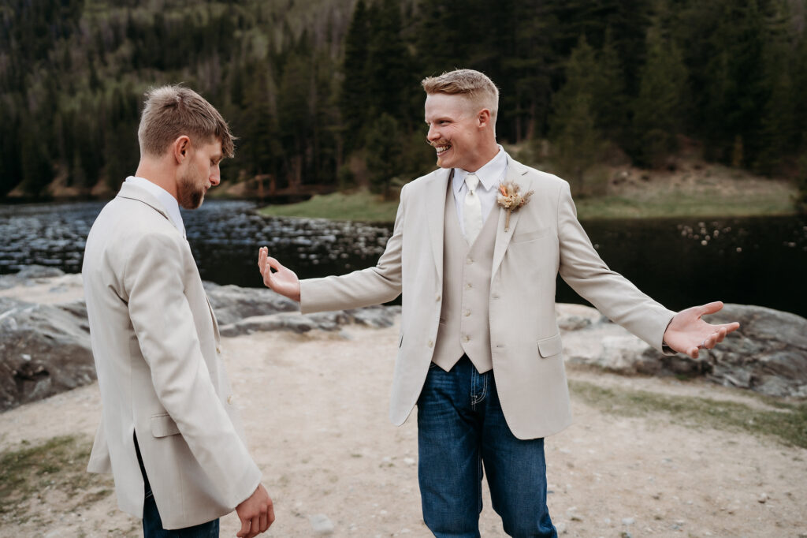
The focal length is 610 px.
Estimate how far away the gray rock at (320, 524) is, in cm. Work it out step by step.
Edges: (310, 524), (334, 525)
Real size ≈ 18.0 cm
Size in the image = sqrt((334 - 310)^2 + (525 - 524)^2) = 24 px
Depth = focal length * real size / size in the image = 610 * 18.0 / 24 = 457.5 cm
